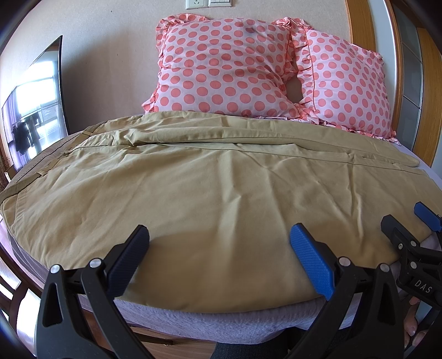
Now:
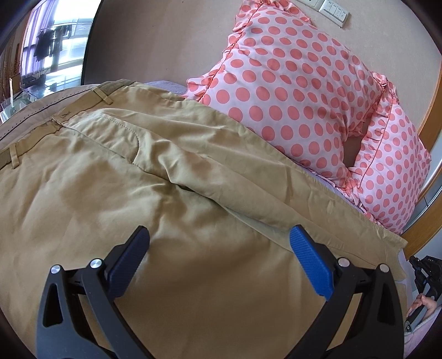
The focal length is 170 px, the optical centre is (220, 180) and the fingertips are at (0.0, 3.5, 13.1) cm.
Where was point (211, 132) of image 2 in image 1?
[159, 122]
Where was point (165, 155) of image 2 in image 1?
[127, 134]
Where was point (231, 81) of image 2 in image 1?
[165, 89]
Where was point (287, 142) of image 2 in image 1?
[221, 105]
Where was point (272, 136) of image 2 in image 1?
[208, 106]
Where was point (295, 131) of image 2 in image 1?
[223, 95]
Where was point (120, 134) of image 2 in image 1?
[103, 138]
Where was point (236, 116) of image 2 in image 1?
[177, 108]
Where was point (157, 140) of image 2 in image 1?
[122, 130]
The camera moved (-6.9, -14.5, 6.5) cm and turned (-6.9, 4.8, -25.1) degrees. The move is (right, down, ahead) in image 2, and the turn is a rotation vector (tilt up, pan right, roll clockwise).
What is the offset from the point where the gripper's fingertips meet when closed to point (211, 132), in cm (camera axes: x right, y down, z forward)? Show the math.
Same point in image 1: (159, 122)
Lens distortion: too large to triangulate
Estimated depth ≈ 24.2 cm
Right of the camera ≈ -1.4 cm
Down from the camera ≈ -7.0 cm
From the fingertips = (right, down, depth) − fingertips = (-1.4, -7.0, 24.2) − (0.0, 3.5, 13.1) = (-1.4, -10.5, 11.1) cm
Between the fingers? no
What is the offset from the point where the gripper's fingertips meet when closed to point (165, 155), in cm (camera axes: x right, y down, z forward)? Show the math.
Same point in image 1: (127, 134)
Lens distortion: too large to triangulate
Estimated depth ≈ 15.6 cm
Right of the camera ≈ -5.3 cm
Down from the camera ≈ -2.4 cm
From the fingertips = (right, down, depth) − fingertips = (-5.3, -2.4, 15.6) − (0.0, 3.5, 13.1) = (-5.3, -5.9, 2.5) cm
Between the fingers? no
